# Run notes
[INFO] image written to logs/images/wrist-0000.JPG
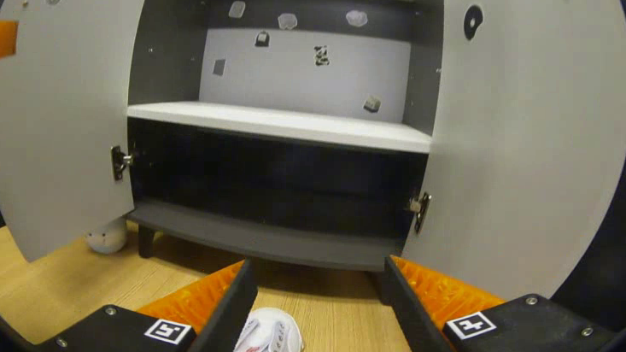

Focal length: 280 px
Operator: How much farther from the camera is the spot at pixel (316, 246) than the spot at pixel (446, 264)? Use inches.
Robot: 5.6 inches
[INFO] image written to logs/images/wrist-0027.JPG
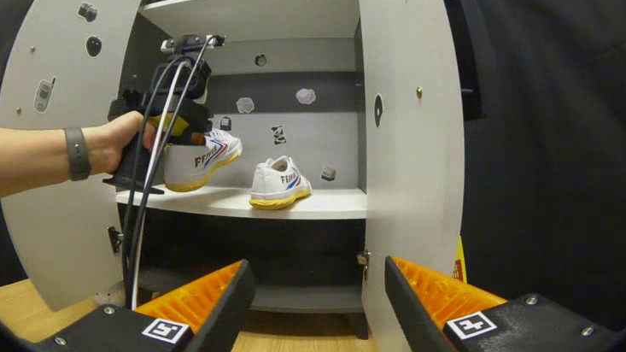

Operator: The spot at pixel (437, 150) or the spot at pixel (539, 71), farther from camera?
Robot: the spot at pixel (539, 71)
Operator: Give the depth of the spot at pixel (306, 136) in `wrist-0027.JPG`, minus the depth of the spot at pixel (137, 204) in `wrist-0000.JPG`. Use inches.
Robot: 8.1 inches
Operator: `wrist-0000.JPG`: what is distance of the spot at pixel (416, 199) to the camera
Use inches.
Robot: 14.6 inches
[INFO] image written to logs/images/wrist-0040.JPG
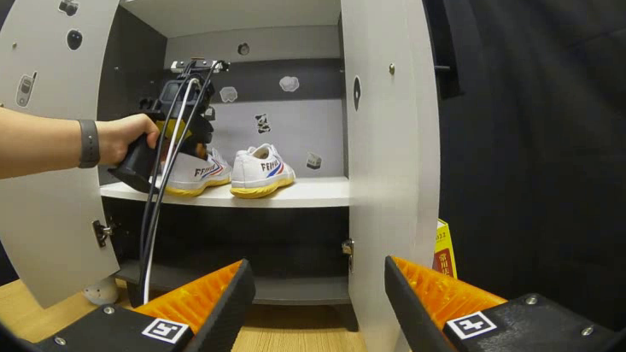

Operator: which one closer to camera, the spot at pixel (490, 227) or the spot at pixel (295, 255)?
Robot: the spot at pixel (295, 255)
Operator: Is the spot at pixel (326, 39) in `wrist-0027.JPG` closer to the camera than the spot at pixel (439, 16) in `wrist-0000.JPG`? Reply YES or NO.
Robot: NO
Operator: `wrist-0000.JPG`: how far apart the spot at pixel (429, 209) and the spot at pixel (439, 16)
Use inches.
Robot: 12.6 inches
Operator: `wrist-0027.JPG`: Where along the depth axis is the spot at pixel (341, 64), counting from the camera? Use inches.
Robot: 24.1 inches
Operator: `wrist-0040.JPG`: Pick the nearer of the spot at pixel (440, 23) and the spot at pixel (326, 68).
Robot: the spot at pixel (326, 68)
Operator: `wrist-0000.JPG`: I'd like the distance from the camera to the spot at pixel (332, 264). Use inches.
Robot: 14.7 inches
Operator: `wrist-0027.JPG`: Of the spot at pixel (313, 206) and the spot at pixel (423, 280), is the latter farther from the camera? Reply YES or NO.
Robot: NO
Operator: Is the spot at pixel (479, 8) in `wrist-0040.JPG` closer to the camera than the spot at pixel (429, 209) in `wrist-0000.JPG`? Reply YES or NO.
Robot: NO
